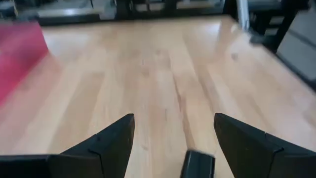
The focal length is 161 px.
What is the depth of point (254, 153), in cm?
6.8
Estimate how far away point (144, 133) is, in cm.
22.8
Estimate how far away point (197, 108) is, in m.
0.256
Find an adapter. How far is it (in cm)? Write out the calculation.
Pixel: (197, 165)
Opposite edges: (184, 163), (214, 165)
Span in the image = sqrt((214 - 184)^2 + (165 - 163)^2) = 30 px
Real span: about 3.6 cm
Depth = focal length * real span / span in the image = 161 * 3.6 / 30 = 19.3 cm
